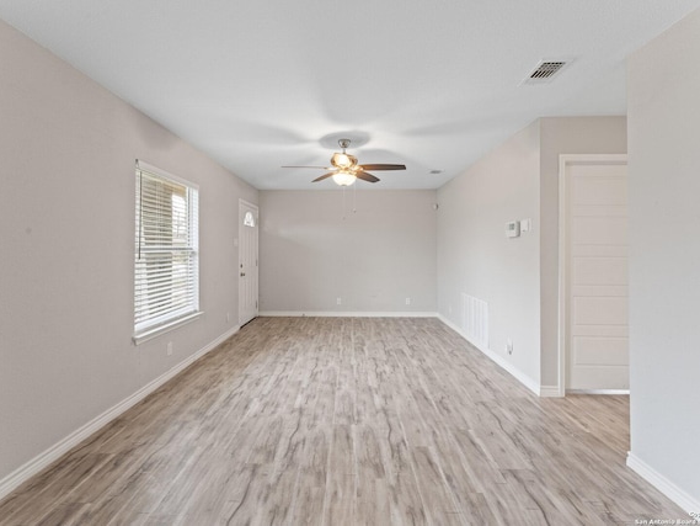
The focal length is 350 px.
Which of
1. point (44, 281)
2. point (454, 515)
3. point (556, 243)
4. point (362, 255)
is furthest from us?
point (362, 255)

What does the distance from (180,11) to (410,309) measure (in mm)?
6385

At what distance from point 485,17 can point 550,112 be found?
65.1 inches

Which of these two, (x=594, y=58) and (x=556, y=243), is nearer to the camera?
(x=594, y=58)

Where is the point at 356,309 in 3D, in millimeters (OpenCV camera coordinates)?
(124, 980, 7423)

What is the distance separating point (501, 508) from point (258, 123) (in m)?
3.51

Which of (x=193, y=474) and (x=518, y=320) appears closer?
(x=193, y=474)

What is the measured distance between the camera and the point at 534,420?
9.36ft

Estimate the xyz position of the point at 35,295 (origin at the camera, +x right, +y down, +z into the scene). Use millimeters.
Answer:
(-1904, 193, 2123)

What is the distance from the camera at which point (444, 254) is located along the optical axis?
6.85 meters

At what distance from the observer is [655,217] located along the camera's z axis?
2083 millimetres

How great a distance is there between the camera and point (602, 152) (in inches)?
131

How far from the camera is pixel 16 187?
78.8 inches

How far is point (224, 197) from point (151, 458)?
3.85 m

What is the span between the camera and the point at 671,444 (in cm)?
197

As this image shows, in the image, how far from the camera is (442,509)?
5.99 ft

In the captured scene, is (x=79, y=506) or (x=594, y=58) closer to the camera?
(x=79, y=506)

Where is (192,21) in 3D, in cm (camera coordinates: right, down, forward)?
(-87, -132, 194)

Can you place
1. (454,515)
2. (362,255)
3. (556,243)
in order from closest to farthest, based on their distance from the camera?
(454,515)
(556,243)
(362,255)

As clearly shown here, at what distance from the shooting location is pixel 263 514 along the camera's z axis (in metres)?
1.78

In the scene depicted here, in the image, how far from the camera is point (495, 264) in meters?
4.45

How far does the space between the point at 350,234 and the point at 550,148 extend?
177 inches

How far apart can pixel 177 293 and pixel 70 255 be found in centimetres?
163
